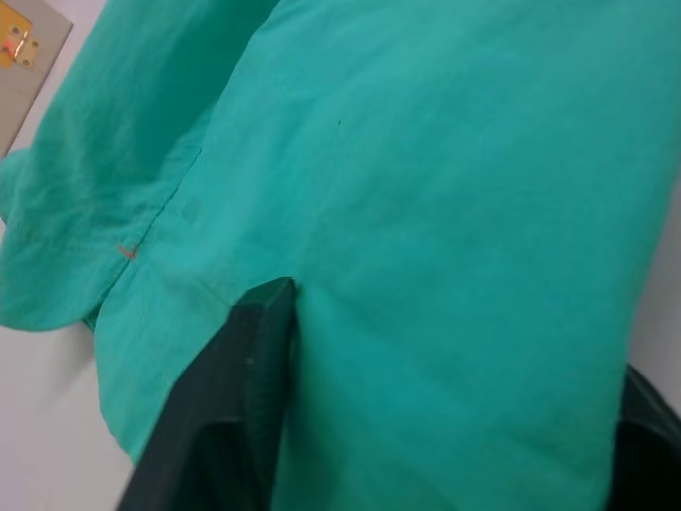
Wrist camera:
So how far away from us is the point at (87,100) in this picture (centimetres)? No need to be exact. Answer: about 15 cm
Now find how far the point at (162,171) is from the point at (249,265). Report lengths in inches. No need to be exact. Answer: about 3 in
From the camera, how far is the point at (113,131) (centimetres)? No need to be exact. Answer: about 15 cm
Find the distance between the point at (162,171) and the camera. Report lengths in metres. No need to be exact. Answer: about 0.15 m
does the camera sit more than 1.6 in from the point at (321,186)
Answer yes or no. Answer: yes
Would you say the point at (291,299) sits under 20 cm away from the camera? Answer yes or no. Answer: yes
